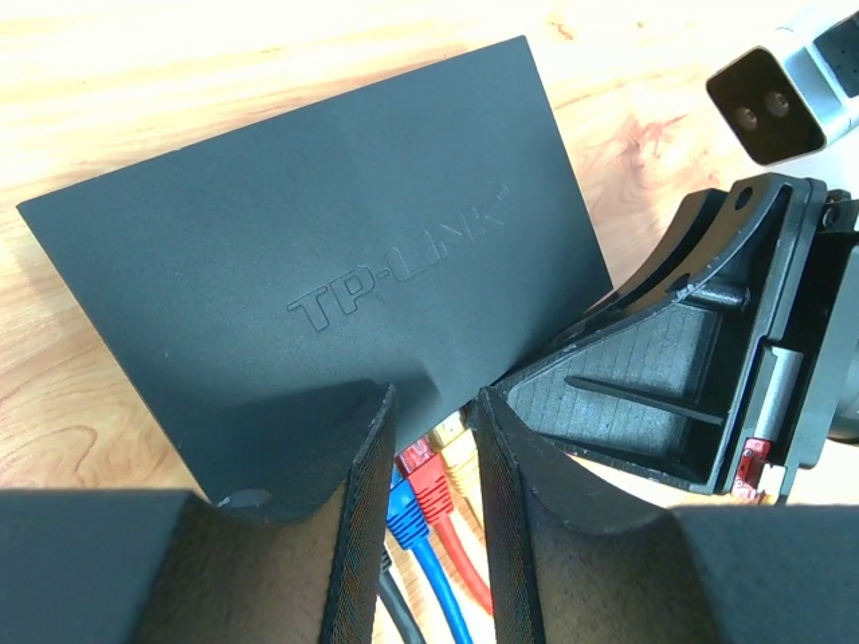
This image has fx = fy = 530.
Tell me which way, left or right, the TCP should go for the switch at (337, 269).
left
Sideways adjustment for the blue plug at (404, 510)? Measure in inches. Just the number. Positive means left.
+0.4
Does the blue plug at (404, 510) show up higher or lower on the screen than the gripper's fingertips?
lower
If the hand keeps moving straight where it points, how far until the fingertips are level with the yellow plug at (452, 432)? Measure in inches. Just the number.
0.6
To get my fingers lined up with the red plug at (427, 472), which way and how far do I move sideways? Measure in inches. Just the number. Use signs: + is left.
+0.1
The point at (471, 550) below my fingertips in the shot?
yes
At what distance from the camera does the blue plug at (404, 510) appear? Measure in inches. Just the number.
6.6
